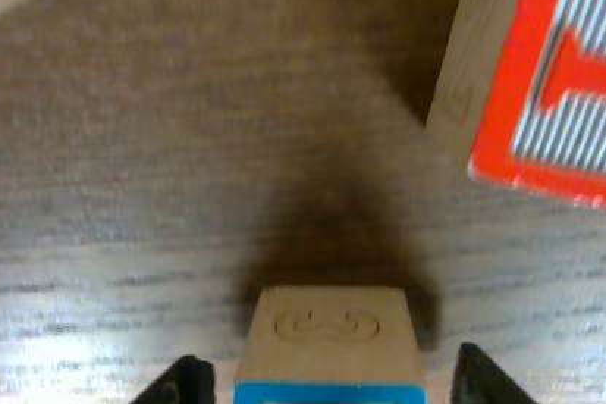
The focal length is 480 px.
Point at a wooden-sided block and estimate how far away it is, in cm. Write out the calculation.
Pixel: (330, 395)
Edge pixels: (236, 380), (420, 380)
Size in pixels = 420 - 236 = 184 px
Real size: about 2.8 cm
Depth = focal length * real size / size in pixels = 480 * 2.8 / 184 = 7.3 cm
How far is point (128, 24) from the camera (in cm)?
8.6
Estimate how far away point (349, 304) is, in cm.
9.3
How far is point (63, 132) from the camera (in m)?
0.093
